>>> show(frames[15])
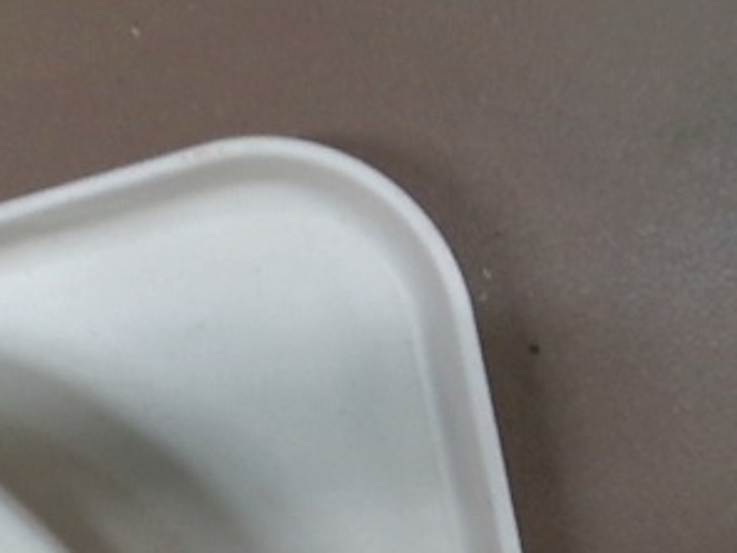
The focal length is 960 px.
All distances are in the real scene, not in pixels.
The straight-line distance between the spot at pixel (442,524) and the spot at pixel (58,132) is 0.093 metres.
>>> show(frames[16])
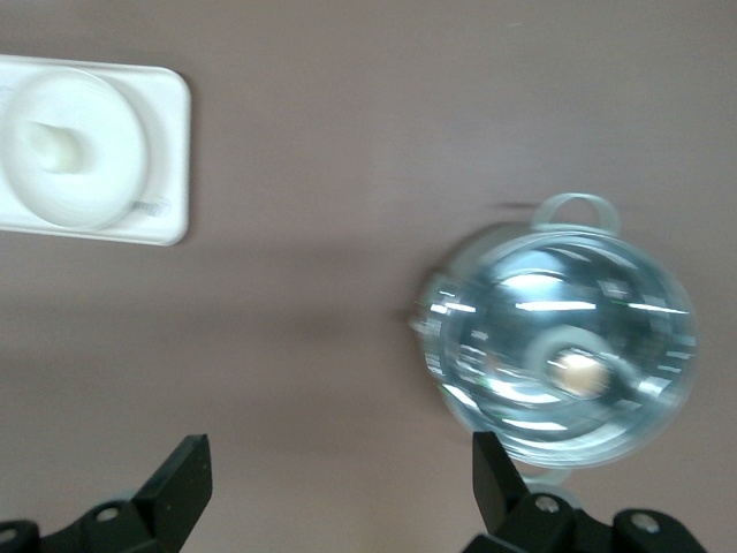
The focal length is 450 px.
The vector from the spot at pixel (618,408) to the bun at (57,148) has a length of 0.724 metres.
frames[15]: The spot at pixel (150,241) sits 0.157 metres from the camera.
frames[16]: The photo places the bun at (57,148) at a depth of 0.550 metres.
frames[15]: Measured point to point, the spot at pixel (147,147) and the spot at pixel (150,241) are 0.018 metres apart.
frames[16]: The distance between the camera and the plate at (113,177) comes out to 0.573 metres.
